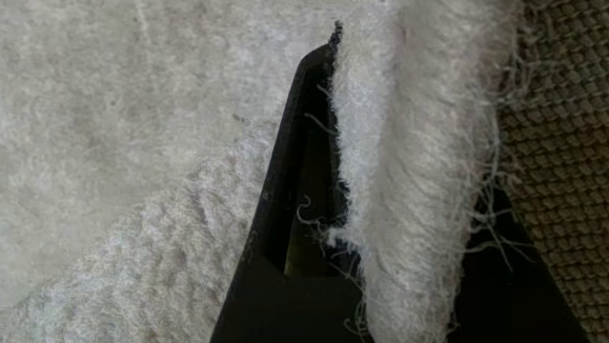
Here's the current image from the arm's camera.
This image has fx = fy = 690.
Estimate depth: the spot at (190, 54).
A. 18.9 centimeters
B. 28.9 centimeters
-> B. 28.9 centimeters
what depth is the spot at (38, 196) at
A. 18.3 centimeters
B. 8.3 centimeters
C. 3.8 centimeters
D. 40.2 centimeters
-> D. 40.2 centimeters
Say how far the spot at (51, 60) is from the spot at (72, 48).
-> 2.0 centimeters.
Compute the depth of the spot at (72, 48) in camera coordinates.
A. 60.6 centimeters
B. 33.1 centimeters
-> B. 33.1 centimeters
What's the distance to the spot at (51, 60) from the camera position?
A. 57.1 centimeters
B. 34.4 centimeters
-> B. 34.4 centimeters
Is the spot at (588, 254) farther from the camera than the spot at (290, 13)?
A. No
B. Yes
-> A. No
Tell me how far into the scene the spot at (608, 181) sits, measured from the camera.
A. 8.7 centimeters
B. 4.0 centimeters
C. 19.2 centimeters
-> C. 19.2 centimeters
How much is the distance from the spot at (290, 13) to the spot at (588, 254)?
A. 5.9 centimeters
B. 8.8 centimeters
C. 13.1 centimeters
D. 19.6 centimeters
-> C. 13.1 centimeters
